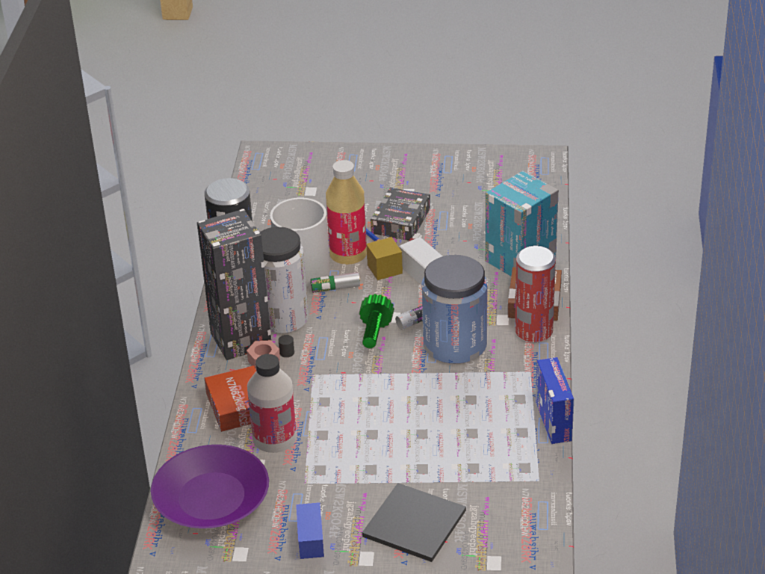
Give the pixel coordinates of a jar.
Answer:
[454,309]

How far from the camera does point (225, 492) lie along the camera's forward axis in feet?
7.015

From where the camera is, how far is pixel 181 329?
3.825 m

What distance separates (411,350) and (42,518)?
2.145 feet

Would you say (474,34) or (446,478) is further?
(474,34)

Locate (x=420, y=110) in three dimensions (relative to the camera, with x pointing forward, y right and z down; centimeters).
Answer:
(451.7, 10.3, -47.1)

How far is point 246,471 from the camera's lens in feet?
7.075

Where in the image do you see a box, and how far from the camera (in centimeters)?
(230,397), 224.0 centimeters

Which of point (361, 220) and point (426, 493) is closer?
point (426, 493)

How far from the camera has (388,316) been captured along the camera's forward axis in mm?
2373

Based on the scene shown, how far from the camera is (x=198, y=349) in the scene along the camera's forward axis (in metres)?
2.368

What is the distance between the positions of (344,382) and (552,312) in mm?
302

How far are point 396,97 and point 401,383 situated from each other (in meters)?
2.362

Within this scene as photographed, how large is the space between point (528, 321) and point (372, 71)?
96.52 inches

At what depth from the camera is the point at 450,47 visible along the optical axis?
4.771 metres

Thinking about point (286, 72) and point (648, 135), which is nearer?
point (648, 135)

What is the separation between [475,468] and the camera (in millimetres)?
2163

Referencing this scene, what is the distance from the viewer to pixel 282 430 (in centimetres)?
217.8

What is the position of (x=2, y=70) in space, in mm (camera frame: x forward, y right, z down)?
(2347, -526, -299)
